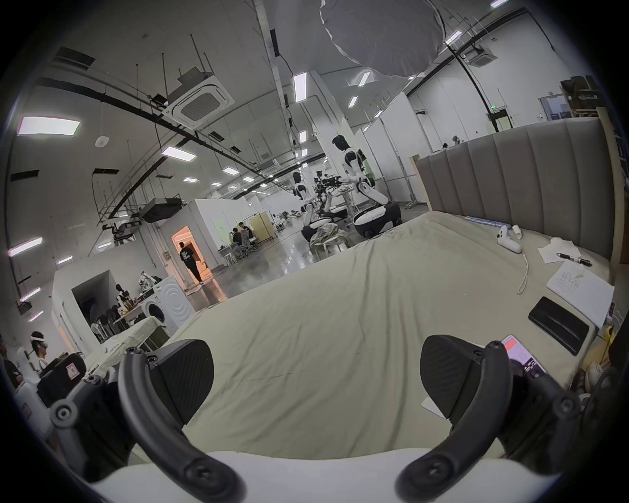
Please report the distance between the lens and the surface at (228,265). Answer in a sentence.
=> I'd say 6.94m.
How far is the surface at (465,304) to the surface at (192,276)? Answer in a sentence.
=> My estimate is 8.81m.
What's the depth of the surface at (465,304) in this frame? Tell me briefly.
=> About 0.34m from the camera.
How far does the surface at (189,120) lie from the point of view of this shot? Answer in a sentence.
=> The surface at (189,120) sits about 2.32m away.
Which is the closer of the two, the surface at (316,307) or the surface at (192,276)? Tell me briefly.
=> Should be the surface at (316,307).
